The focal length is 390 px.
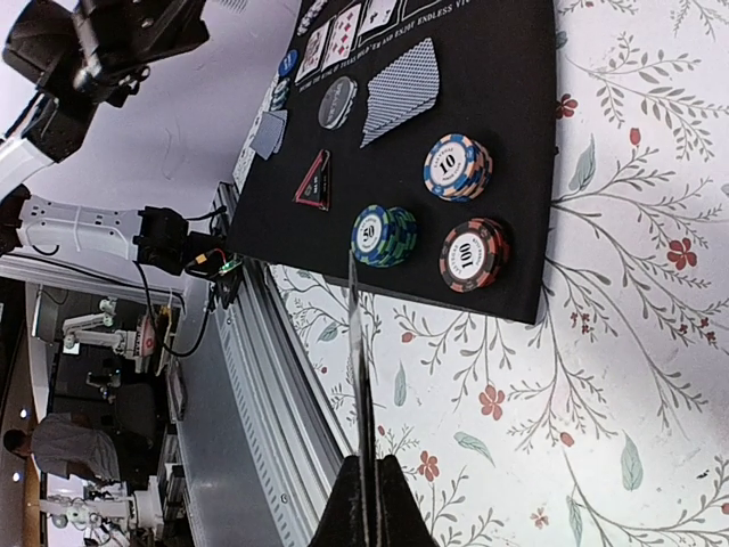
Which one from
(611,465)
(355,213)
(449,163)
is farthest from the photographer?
(355,213)

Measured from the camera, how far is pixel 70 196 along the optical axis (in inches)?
23.87

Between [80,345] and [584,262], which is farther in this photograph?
[80,345]

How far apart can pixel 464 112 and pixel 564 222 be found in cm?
11.0

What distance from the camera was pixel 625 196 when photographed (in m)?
0.153

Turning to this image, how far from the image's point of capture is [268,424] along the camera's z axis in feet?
1.295

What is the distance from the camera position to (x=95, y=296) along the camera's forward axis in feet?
3.735

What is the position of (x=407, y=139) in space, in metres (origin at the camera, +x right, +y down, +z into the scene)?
(0.031, -0.102, 0.287)

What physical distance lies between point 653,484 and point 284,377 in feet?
1.105

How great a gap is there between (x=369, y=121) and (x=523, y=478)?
29.5cm

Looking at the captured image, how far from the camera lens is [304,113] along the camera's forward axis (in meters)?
0.462

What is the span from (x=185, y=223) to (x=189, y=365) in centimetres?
32.4

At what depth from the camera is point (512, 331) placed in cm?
19.4

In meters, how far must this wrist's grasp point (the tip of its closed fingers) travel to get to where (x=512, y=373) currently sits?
0.121

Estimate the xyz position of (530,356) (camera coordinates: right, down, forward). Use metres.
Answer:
(0.083, 0.043, 0.182)

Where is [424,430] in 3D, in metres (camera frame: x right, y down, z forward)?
(0.036, 0.099, 0.227)

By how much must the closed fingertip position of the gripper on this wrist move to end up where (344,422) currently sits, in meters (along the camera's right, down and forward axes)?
(-0.019, 0.067, 0.200)

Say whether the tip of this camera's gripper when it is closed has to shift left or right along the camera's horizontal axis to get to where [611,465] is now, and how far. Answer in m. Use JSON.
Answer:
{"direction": "right", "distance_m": 0.108}

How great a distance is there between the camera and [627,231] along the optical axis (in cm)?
15.1

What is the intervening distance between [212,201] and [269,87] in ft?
0.861

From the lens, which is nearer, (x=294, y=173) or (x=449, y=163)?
(x=449, y=163)

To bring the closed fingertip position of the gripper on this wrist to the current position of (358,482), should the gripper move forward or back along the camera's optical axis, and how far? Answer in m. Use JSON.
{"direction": "back", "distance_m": 0.017}

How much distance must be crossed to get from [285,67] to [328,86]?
18.8 centimetres

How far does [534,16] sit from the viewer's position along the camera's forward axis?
0.637 ft

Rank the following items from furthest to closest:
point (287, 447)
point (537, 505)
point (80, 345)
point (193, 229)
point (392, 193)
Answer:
point (80, 345) → point (193, 229) → point (287, 447) → point (392, 193) → point (537, 505)

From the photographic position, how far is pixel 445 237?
0.241 meters

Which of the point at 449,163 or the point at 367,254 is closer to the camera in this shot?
the point at 449,163
